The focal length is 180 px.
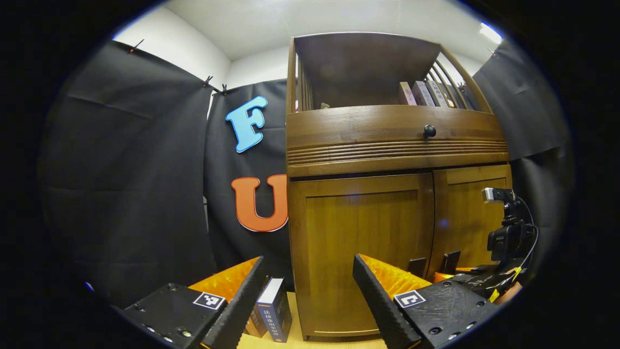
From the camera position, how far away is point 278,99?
81.8 centimetres

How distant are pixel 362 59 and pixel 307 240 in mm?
700

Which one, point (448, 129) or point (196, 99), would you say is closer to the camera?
point (448, 129)

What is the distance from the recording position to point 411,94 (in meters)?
0.476

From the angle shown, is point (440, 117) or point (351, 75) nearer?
point (440, 117)

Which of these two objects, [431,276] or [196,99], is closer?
[431,276]

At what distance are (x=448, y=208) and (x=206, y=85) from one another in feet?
3.778

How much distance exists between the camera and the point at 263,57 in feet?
4.505

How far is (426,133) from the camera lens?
25.8cm

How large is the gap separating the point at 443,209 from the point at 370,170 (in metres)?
0.168

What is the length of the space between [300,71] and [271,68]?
1.133m

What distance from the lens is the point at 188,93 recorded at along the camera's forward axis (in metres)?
0.628

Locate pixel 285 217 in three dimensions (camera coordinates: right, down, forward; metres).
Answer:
(-0.103, 0.203, 0.701)

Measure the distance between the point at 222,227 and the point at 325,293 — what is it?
0.637 m

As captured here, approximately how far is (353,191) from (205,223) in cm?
70.7

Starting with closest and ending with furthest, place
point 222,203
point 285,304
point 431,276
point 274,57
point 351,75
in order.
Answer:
point 431,276
point 285,304
point 351,75
point 222,203
point 274,57

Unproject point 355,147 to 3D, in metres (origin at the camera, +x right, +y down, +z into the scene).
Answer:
(0.076, -0.052, 0.286)

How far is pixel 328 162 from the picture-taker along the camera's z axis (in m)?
0.288

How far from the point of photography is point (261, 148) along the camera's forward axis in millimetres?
765

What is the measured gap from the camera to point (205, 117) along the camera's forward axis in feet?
2.436

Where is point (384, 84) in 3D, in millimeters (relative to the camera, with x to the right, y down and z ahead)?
(327, -458, 640)

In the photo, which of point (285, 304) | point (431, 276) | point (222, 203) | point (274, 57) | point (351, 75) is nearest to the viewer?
point (431, 276)

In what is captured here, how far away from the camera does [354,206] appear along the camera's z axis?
10.94 inches
